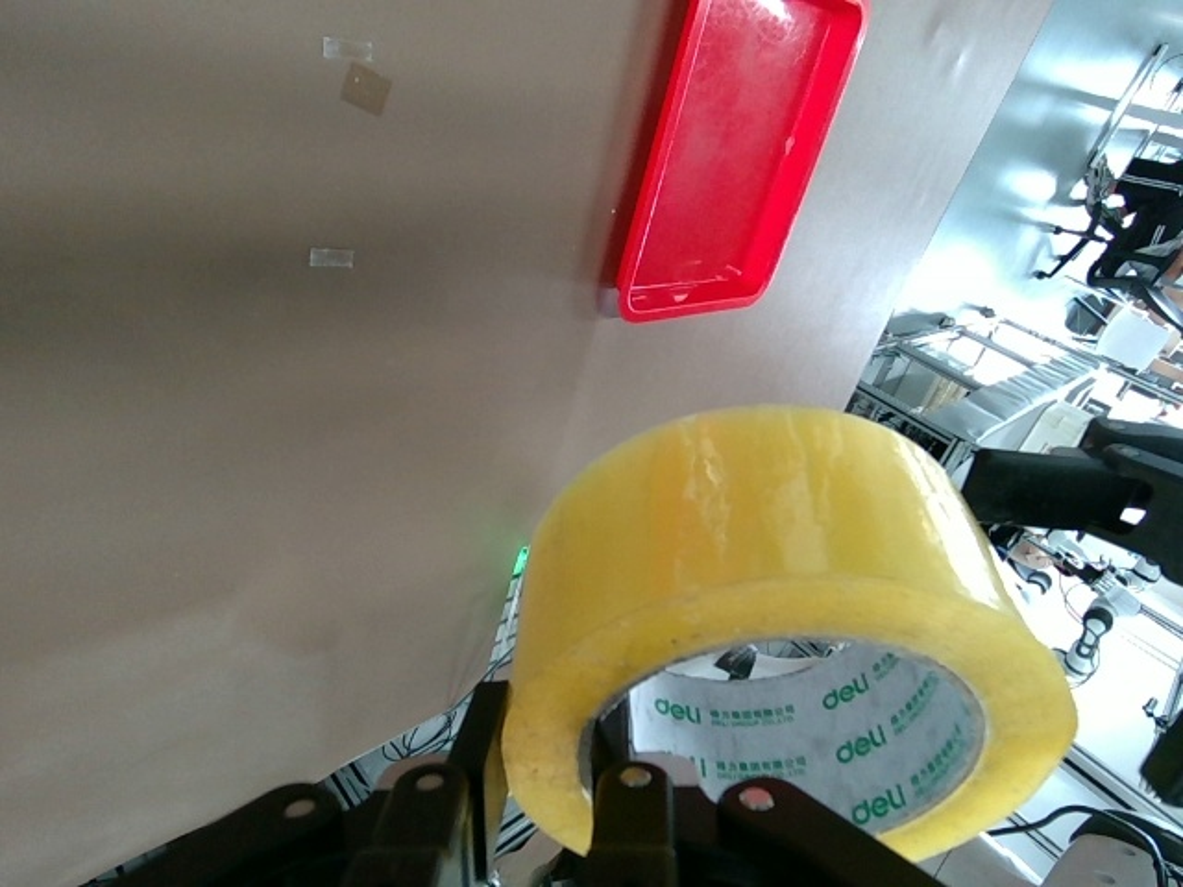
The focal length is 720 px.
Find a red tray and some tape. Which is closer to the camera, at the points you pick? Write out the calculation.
Red tray: at (762, 65), depth ≈ 68.5 cm
Tape: at (786, 527), depth ≈ 11.6 cm
Depths: 11.6 < 68.5
Closer: tape
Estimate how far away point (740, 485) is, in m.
0.12
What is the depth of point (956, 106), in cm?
103.2
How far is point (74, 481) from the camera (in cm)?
45.6
